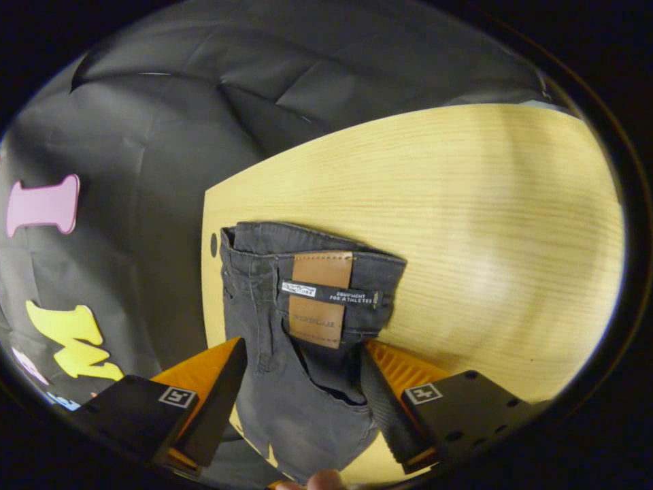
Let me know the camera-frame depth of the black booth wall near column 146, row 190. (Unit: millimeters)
402 mm

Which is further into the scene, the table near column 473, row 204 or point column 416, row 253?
Point column 416, row 253

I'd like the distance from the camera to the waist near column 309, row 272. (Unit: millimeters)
147 mm

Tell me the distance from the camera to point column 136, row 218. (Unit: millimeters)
390 mm

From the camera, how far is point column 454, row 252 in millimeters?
96 mm

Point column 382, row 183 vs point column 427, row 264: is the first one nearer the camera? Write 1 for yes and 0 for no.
0

